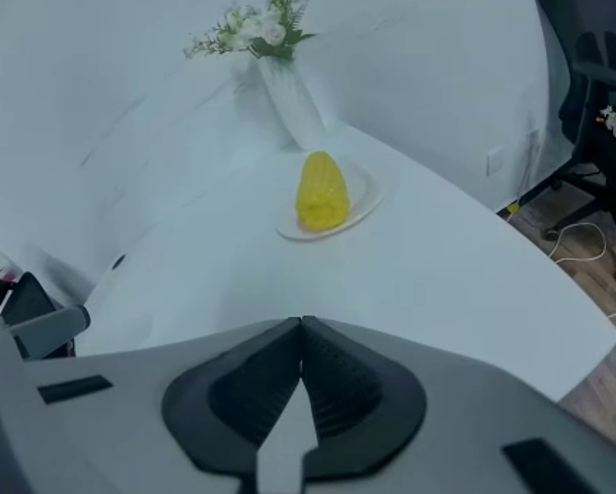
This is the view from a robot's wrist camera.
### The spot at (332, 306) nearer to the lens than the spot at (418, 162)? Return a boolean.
True

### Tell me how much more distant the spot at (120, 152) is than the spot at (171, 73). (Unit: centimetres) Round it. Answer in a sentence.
The depth gap between the spot at (171, 73) and the farther spot at (120, 152) is 10 cm.

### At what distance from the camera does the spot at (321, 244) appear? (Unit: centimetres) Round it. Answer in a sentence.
The spot at (321, 244) has a depth from the camera of 23 cm.

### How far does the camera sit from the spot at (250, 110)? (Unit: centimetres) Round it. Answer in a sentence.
The z-distance from the camera to the spot at (250, 110) is 47 cm.

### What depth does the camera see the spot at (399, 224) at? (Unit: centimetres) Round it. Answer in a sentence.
The distance from the camera to the spot at (399, 224) is 20 cm.

